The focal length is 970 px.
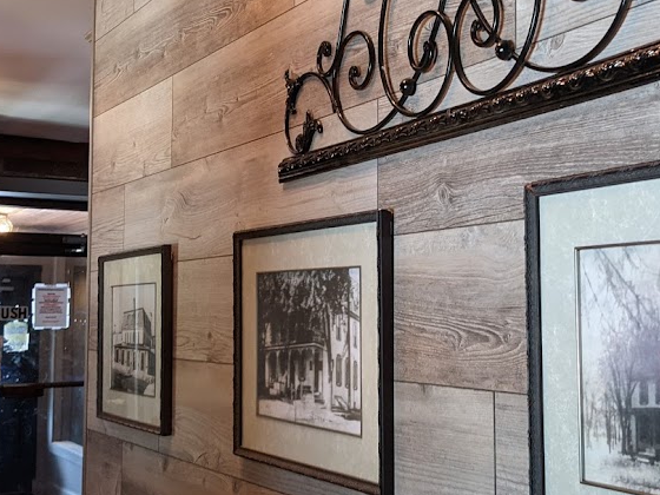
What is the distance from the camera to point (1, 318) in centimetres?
693

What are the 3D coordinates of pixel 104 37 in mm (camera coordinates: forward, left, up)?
(2882, 645, 609)

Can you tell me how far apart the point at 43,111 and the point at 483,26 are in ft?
16.4

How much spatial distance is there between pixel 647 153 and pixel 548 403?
322 millimetres

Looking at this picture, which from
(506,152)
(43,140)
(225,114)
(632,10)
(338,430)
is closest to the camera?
(632,10)

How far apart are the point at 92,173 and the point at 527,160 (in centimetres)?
195

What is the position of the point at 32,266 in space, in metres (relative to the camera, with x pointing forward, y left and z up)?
(6.99, 2.03, -0.13)

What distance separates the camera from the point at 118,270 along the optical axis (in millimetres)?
2653

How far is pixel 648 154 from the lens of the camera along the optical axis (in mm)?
1023

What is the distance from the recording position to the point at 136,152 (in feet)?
8.50

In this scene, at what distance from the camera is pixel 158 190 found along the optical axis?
7.98 ft

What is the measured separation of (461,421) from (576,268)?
1.07 feet

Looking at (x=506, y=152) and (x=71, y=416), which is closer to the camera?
(x=506, y=152)

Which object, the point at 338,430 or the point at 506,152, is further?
the point at 338,430

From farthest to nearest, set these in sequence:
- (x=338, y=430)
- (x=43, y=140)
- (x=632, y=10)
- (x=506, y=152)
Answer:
(x=43, y=140) → (x=338, y=430) → (x=506, y=152) → (x=632, y=10)

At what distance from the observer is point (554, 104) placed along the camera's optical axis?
115 centimetres

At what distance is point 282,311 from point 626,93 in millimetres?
895

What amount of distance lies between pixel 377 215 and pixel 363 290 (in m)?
0.13

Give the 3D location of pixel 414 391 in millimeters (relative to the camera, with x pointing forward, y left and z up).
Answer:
(1432, -125, -213)

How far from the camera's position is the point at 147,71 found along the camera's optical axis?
254 centimetres

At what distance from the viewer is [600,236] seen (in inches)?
42.0

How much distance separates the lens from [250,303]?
1923mm

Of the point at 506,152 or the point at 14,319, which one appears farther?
the point at 14,319
